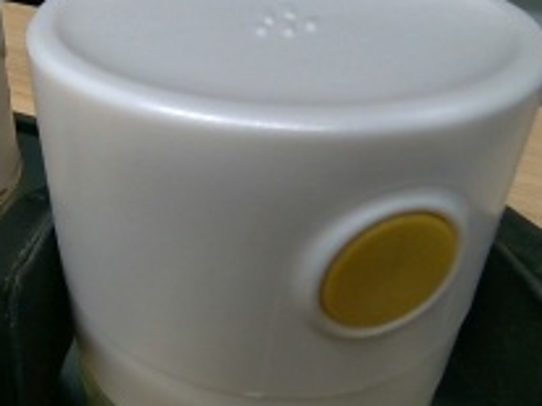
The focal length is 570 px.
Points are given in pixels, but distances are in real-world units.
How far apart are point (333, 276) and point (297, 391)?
0.016m

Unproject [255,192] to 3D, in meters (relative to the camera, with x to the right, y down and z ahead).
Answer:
(-0.001, -0.001, 0.045)

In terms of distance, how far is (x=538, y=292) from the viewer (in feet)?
0.231

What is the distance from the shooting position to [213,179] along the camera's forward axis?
0.147 ft

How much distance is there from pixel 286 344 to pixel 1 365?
34 millimetres

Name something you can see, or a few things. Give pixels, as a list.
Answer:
- yellow button (391, 273)

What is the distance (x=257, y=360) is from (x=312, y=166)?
2.2cm

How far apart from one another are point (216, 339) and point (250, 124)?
2.3 cm

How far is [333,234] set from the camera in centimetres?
4.8

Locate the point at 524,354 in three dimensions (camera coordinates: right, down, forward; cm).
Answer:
(3.0, 1.8, 7.3)

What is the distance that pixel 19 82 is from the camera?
1.016 feet

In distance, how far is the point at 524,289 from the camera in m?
0.072

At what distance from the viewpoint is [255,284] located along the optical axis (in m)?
0.051

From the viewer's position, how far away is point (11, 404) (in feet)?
0.215

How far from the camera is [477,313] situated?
0.083 metres
